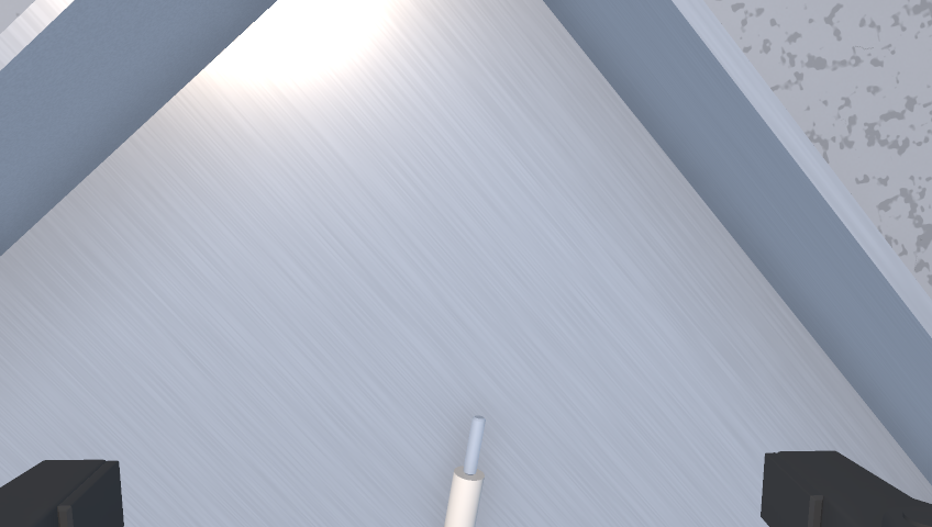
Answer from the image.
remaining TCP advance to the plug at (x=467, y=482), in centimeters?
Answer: ~10.0 cm
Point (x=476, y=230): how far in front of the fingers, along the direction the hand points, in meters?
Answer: ~0.109 m
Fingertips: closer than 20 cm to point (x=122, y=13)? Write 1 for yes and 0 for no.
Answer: 1
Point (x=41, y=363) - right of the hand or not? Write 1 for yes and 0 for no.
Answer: 0
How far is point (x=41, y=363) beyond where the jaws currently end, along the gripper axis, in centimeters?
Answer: ~11.0 cm
